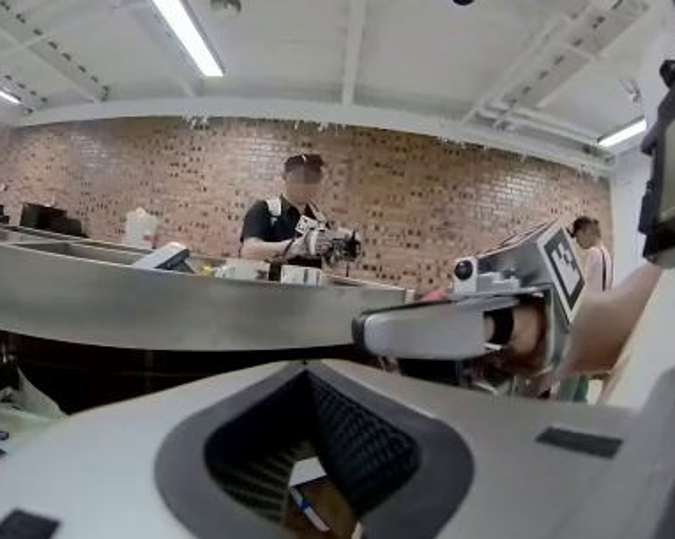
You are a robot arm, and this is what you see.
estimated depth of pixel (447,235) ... 2.34 m
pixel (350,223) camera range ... 2.29 m
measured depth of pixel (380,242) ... 2.30 m
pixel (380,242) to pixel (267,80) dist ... 1.85 m
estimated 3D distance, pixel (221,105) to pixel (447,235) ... 2.50 m
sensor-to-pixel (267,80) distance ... 2.06 m
